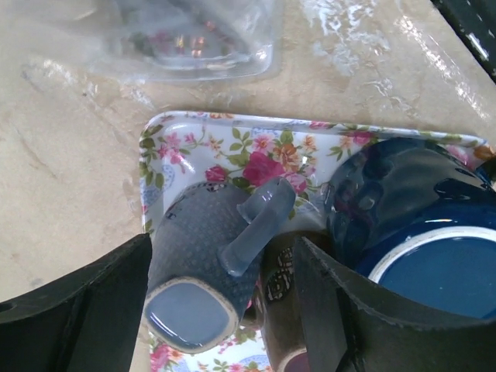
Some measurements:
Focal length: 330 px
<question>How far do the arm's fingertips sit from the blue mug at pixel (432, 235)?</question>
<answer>approx. 8.5 cm</answer>
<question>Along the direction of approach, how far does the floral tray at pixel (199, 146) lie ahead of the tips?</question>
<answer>approx. 8.1 cm</answer>
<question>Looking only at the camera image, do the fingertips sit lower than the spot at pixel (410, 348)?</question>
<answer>no</answer>
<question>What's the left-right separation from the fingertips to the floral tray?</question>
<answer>left by 1.8 cm</answer>
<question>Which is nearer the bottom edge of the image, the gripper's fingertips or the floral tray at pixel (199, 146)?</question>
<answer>the gripper's fingertips</answer>
